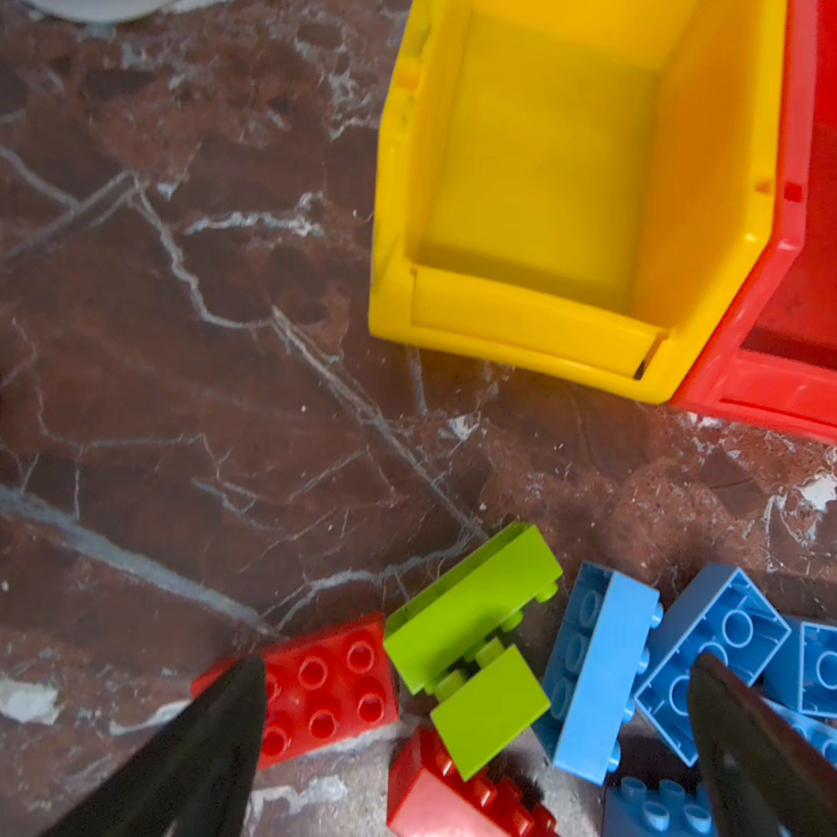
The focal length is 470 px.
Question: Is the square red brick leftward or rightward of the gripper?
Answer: Left

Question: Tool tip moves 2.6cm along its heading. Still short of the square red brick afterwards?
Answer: Yes

